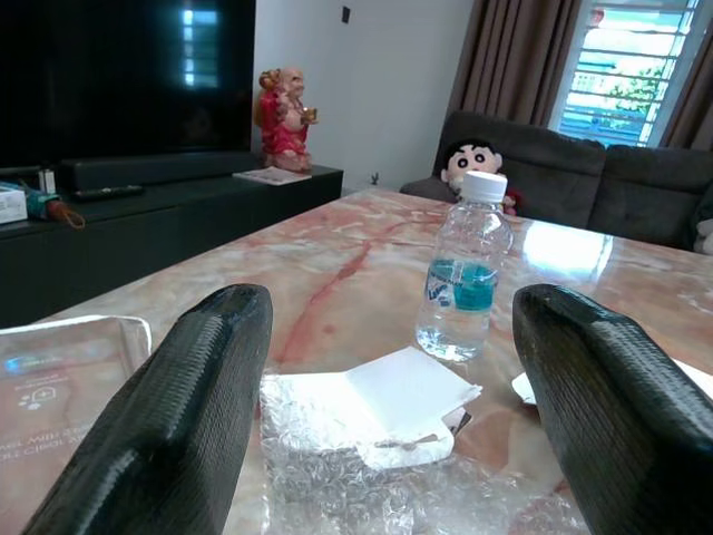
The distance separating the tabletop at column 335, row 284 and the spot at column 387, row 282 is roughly 55 mm.
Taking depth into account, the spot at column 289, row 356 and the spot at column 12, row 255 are 837 mm apart.
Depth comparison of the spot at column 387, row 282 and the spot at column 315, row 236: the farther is the spot at column 315, row 236.
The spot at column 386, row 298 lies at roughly 424 mm from the camera.
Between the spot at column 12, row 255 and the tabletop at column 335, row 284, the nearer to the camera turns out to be the tabletop at column 335, row 284.
